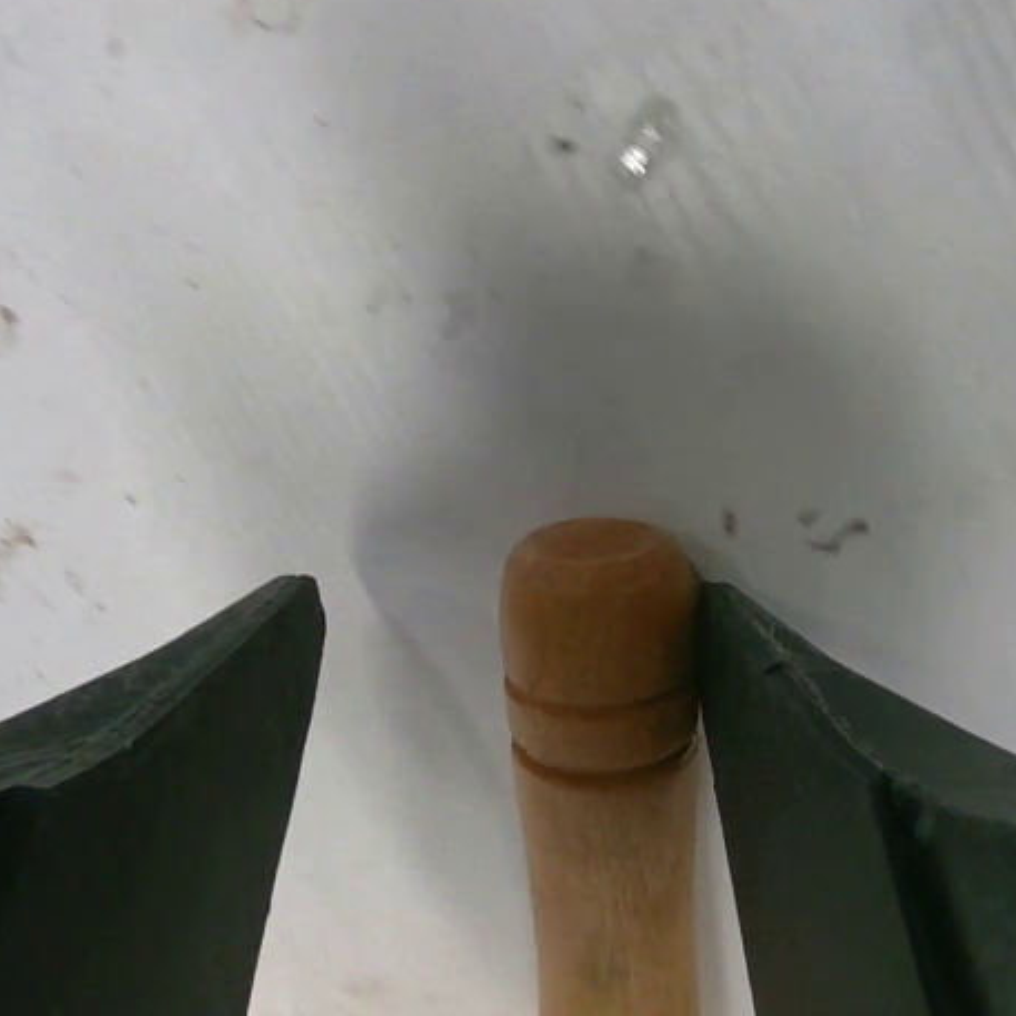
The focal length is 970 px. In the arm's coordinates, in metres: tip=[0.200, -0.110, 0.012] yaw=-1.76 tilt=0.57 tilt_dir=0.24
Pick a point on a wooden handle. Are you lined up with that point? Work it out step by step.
Wooden handle: at (601, 576)
Spot straight below the gripper: (506, 603)
Gap right in the picture ≈ 0.017 m
Gap up in the picture ≈ 0.011 m
Picture right, in the arm's axes = (cos(yaw), sin(yaw)) = (cos(-1.76), sin(-1.76)) = (-0.188, -0.982)
Picture up, in the arm's axes = (-sin(yaw), cos(yaw)) = (0.982, -0.188)
Move = gap right × picture right + gap up × picture up = 0.017 × (-0.188, -0.982) + 0.011 × (0.982, -0.188) = (0.008, -0.019) m
New position = tip + move = (0.200, -0.110) + (0.008, -0.019) = (0.208, -0.129) m
Length of the move = √(0.008² + (-0.019)²) = 0.021 m
Lined up (within 0.02 m)? 0.021 ≥ 0.02, so no
